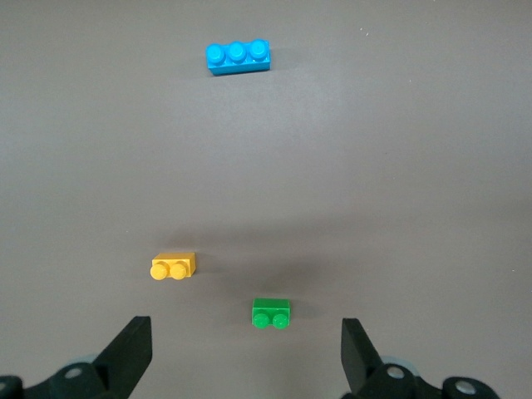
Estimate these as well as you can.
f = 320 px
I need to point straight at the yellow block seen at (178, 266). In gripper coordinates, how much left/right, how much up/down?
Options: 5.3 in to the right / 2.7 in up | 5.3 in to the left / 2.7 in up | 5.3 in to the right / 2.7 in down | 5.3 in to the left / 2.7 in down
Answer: 5.3 in to the left / 2.7 in down
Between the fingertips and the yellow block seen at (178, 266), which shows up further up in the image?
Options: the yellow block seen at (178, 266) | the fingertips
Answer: the yellow block seen at (178, 266)
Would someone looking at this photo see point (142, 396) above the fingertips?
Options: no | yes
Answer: no
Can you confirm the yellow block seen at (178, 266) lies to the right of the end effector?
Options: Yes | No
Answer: No
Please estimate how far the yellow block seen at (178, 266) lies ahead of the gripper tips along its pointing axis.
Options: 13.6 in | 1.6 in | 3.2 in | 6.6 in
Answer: 13.6 in
